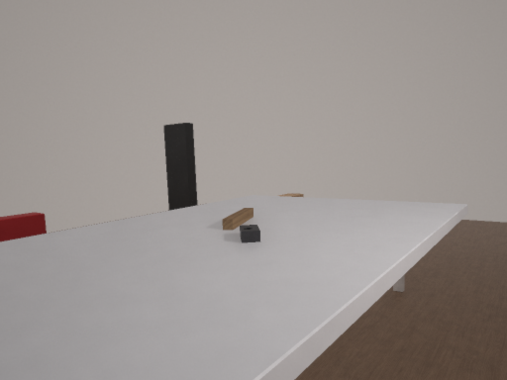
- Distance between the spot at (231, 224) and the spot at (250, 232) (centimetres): 13.4
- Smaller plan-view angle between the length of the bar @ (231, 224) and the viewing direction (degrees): 16
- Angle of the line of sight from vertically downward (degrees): 84
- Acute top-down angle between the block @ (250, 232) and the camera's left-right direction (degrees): 85
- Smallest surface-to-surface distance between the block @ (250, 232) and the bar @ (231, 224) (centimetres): 6.7
